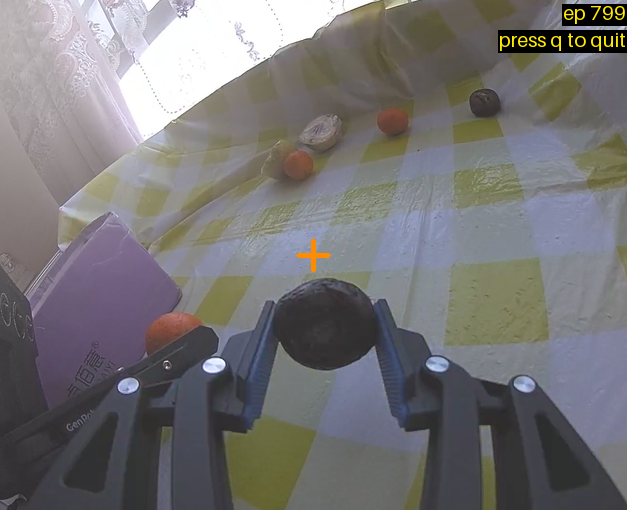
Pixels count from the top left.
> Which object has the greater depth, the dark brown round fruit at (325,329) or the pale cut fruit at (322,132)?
the pale cut fruit
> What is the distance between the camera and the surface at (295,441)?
13.8 cm
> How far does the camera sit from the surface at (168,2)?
44.6 cm
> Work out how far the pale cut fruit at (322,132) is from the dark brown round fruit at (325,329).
36.3 cm
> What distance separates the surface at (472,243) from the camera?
17.6 cm
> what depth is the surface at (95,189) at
43.4 cm
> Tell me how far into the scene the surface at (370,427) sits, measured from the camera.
12.7 cm
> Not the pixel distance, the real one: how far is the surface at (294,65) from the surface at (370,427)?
50.4 cm
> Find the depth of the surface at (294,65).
42.7 cm
